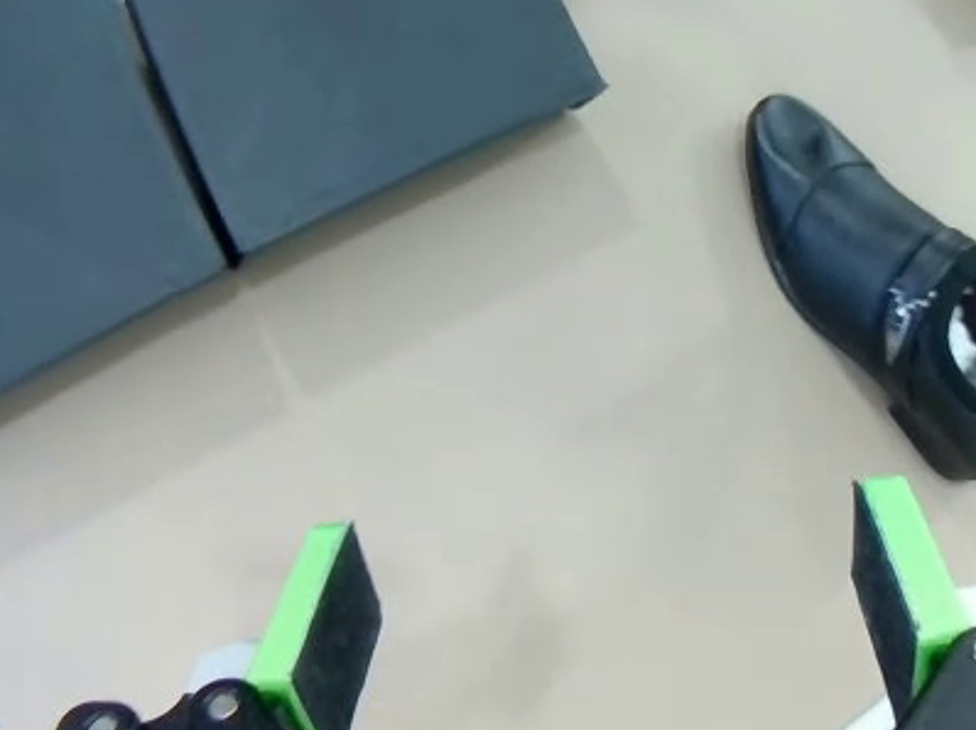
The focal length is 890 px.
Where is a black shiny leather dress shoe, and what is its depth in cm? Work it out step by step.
Position in the image: (891, 282)
Edges: (830, 341), (957, 232)
Apparent size = √((957 - 830)² + (341 - 232)²) = 167 px
Real size ≈ 9.8 cm
Distance = focal length × real size / apparent size = 890 × 9.8 / 167 = 52.2 cm
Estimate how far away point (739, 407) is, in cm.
50.3
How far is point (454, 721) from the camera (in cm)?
41.2
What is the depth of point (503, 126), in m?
0.459
